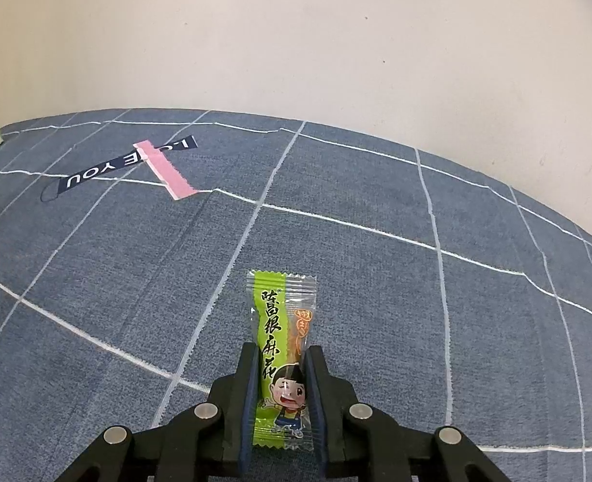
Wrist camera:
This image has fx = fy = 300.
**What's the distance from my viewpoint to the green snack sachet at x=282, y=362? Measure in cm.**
10.7

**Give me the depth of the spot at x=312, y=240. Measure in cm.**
18.0

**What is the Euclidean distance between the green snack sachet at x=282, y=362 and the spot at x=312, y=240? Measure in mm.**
88

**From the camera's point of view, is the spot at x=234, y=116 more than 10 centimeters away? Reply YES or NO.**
YES

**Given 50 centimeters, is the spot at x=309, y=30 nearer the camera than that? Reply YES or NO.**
YES

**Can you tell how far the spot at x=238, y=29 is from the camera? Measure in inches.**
10.6

